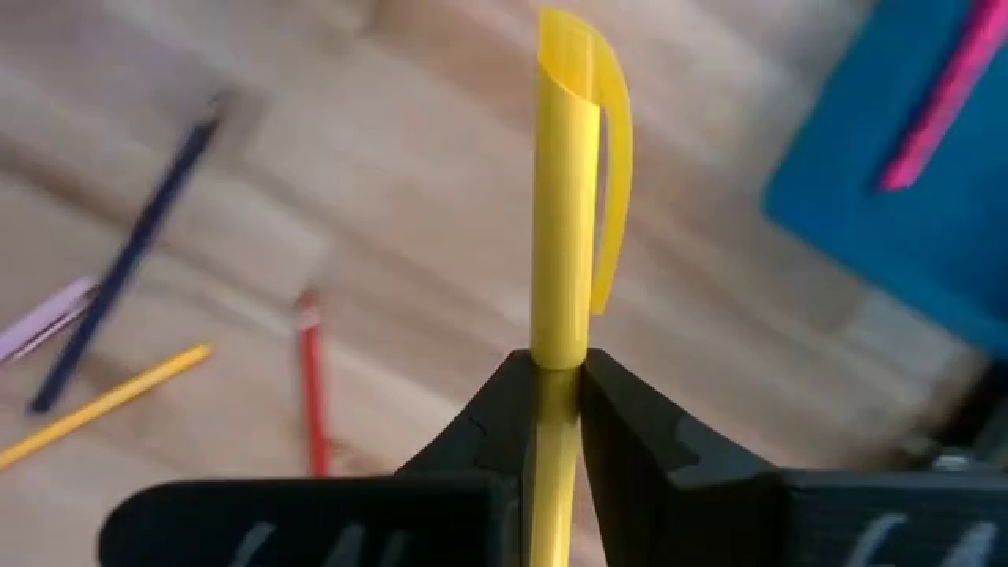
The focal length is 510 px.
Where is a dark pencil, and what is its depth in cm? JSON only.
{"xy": [174, 183], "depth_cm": 22.6}
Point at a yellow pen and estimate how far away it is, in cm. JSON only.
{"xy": [583, 85], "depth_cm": 8.6}
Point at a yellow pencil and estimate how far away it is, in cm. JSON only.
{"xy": [191, 356], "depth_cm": 23.9}
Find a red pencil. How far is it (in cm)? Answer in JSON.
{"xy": [309, 314], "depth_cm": 24.3}
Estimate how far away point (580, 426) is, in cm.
10.0
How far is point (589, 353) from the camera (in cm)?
10.3
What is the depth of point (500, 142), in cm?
24.0
